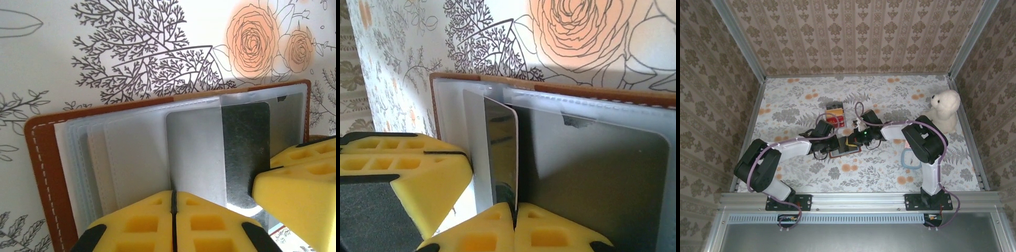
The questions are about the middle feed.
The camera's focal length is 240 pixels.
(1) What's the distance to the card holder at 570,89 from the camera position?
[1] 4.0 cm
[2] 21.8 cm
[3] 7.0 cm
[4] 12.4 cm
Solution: 3
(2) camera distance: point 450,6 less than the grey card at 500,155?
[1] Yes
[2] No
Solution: 2
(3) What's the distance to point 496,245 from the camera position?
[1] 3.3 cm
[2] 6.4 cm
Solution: 2
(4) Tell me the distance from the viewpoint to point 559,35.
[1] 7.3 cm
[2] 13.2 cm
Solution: 1
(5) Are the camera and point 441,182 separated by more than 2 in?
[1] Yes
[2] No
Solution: 1
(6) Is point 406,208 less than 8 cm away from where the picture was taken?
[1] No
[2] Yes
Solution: 1
